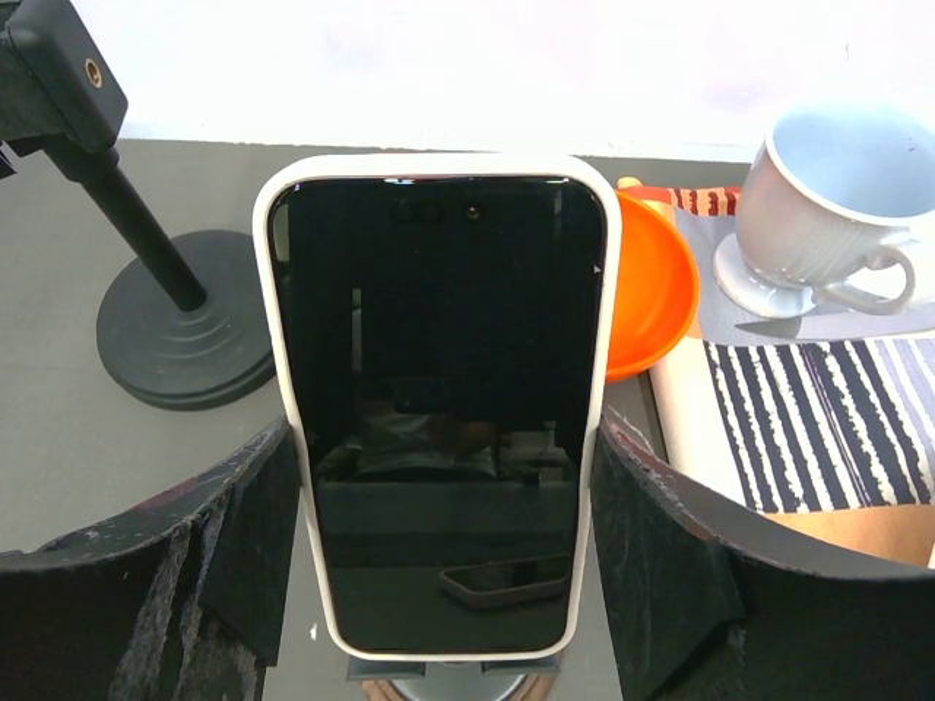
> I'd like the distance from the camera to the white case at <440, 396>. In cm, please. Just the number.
13.6
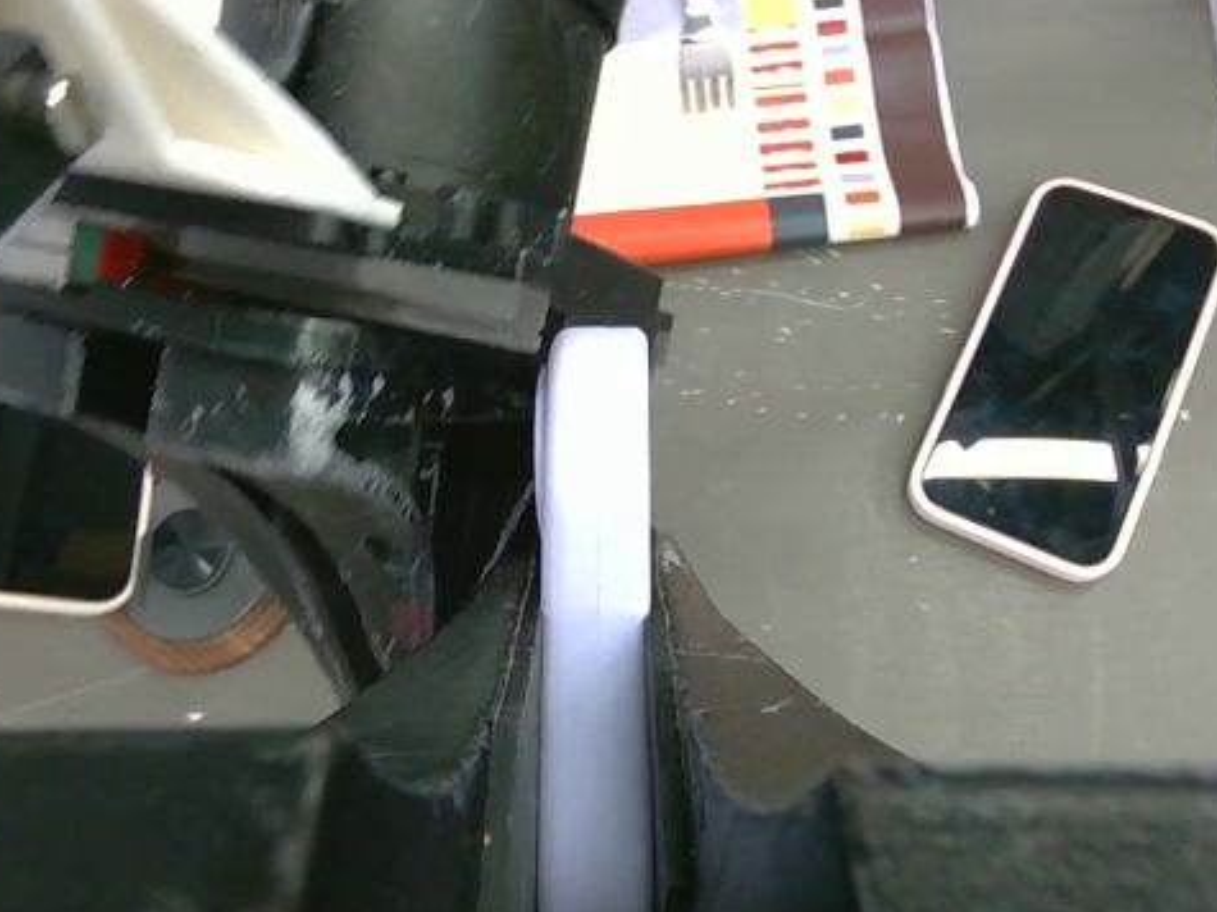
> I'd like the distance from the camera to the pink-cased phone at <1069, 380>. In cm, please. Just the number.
36.8
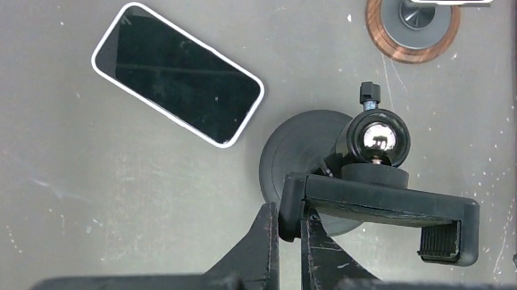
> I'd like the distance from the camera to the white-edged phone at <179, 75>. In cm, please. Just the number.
32.3
